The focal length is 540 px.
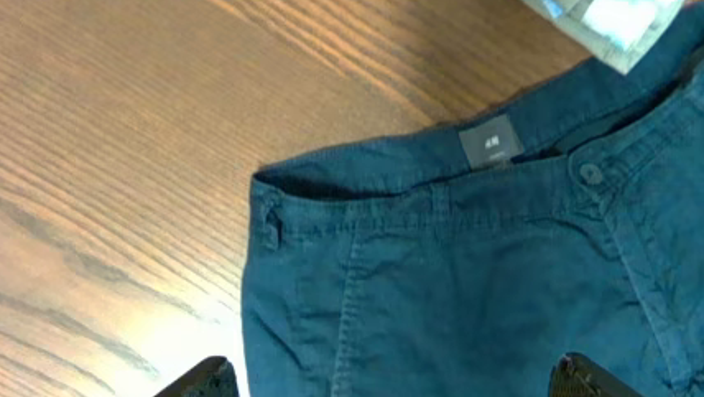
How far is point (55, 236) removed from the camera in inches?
14.64

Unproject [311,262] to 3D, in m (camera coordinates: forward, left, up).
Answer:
(0.367, 0.026, -0.044)

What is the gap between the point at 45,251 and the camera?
371 mm

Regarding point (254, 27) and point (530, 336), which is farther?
point (254, 27)

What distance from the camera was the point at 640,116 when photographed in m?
0.374

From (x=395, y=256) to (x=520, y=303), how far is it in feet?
0.299

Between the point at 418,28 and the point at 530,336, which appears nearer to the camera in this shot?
the point at 530,336

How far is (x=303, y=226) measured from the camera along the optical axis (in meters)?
0.368

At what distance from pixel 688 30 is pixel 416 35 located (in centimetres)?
20.8

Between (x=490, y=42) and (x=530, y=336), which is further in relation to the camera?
(x=490, y=42)

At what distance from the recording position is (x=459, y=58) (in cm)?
38.1

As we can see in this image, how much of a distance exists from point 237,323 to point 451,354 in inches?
5.73

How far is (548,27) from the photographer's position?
0.383 metres

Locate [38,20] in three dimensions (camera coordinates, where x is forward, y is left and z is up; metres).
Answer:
(0.381, 0.214, 0.122)

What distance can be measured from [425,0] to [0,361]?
0.377 meters

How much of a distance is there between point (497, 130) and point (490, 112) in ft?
0.046

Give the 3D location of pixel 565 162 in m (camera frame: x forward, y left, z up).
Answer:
(0.367, -0.151, 0.026)

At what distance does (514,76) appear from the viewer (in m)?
0.380

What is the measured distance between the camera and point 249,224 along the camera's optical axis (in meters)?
0.372

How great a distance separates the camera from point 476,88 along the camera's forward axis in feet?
1.245

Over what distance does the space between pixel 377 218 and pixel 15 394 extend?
263 mm
